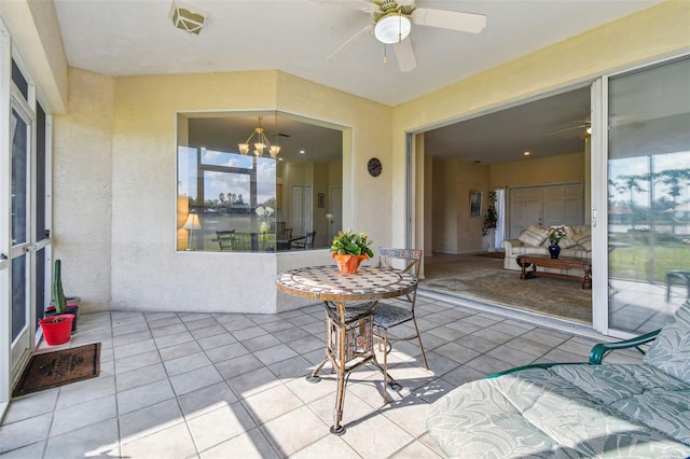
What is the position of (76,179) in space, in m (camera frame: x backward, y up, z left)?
(-3.53, 0.59, 3.15)

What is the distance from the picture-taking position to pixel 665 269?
2.56 m

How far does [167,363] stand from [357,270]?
1704mm

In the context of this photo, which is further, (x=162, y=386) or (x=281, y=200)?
(x=281, y=200)

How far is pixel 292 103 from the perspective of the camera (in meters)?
3.85

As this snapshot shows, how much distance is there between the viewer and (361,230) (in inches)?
181

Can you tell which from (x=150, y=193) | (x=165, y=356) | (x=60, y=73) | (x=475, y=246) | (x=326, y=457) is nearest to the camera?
(x=326, y=457)

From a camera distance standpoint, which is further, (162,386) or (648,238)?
(648,238)

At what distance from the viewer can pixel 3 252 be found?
1928 millimetres

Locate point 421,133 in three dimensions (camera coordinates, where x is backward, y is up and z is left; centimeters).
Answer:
(-518, 166, -131)

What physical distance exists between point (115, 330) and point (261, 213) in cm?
197

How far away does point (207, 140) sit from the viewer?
3.92 metres

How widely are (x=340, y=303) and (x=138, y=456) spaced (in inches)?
49.1

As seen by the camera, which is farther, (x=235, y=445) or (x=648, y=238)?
(x=648, y=238)

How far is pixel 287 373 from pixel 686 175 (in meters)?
3.55

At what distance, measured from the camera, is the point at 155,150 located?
3746mm

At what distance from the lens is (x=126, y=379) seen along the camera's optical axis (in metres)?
2.19

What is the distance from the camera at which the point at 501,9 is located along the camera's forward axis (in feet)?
8.54

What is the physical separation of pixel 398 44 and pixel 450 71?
4.78ft

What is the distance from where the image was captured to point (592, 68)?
9.43ft

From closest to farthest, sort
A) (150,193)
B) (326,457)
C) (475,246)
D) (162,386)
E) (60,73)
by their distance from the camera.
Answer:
(326,457) → (162,386) → (60,73) → (150,193) → (475,246)

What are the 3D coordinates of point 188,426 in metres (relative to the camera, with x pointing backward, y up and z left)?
(-1.70, -1.11, 0.88)

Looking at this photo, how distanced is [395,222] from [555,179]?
669 cm
